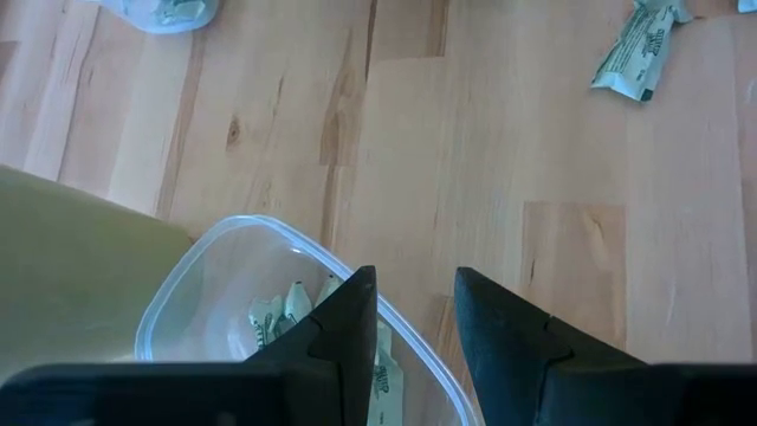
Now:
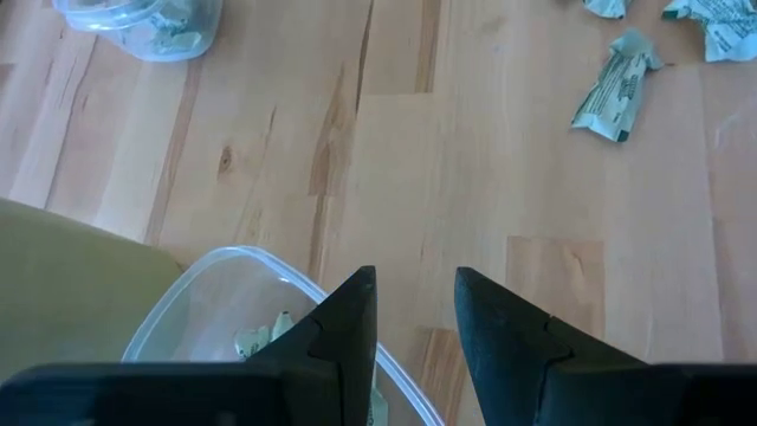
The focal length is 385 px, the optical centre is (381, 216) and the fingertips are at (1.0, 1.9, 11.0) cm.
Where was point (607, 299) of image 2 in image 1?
[628, 266]
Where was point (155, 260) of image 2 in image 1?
[167, 232]
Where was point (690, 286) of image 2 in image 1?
[716, 251]
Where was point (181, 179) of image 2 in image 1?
[190, 152]
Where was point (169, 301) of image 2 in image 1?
[181, 273]
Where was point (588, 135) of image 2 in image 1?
[609, 95]
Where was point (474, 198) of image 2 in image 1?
[489, 164]
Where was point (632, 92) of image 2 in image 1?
[657, 48]
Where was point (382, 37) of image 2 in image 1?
out of view
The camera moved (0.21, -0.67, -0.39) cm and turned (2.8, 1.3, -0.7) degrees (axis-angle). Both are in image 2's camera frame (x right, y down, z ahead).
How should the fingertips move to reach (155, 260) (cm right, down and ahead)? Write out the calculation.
Same point in image 1: (167, 232)
Lens distortion: small, but the shift is too small to rely on once the turn is undone
Estimated depth ≈ 21.3 cm
Right of the camera ≈ -12.7 cm
Down from the camera ≈ 2.5 cm
Offset = (right, down, depth) - fingertips = (-12.7, 2.5, 21.3) - (1.0, 1.9, 11.0) = (-13.7, 0.6, 10.3) cm
Between the fingers? no
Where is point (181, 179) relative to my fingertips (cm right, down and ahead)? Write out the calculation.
Same point in image 1: (190, 152)
Lens distortion: small
Without the rotation = (190, 152) rotated by (-2.8, -1.3, 0.7) degrees = (181, 168)
Shift in y = 168 - 179 = -11 px
Pixels from centre = 168 - 216 = -48 px
Depth = (focal length * move down - pixels from centre * move ahead) / shift = (385 * (-0.67) - (-48) * (-0.39)) / (-11) = (-257.95 - 18.72) / (-11) = -276.67 / (-11) = 25.2 cm
Right of the camera ≈ -13.3 cm
Down from the camera ≈ -2.5 cm
Offset = (right, down, depth) - fingertips = (-13.3, -2.5, 25.2) - (1.0, 1.9, 11.0) = (-14.3, -4.4, 14.2) cm
Between the fingers? no
